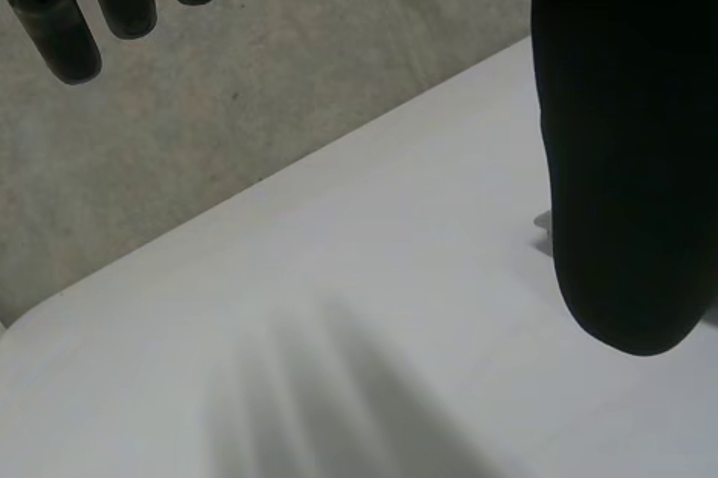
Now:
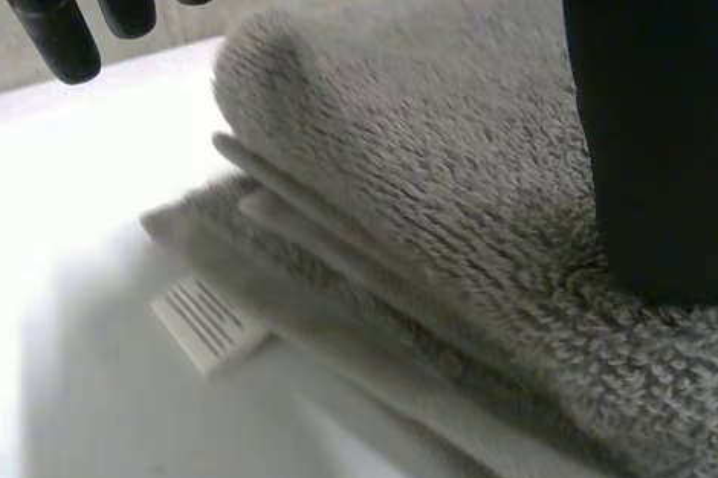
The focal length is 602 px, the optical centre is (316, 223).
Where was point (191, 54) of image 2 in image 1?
[441, 95]
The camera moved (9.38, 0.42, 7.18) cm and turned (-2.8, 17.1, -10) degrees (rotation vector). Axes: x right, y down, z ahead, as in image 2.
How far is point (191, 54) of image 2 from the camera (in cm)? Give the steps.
In image 1: (441, 95)
Lens distortion: small
Corrected for the turn = (441, 95) rotated by (2.8, -17.1, 10) degrees = (283, 75)
Disparity in x = 283 − 191 = 92 px
Pixels from centre = 283 − 316 = -33 px
Depth = (focal length × move right − pixels from centre × move ahead) / disparity = (602 × 9.38 − (-33) × 7.18) / 92 = (5646.76 − (-236.94)) / 92 = 5883.7 / 92 = 64.0 cm
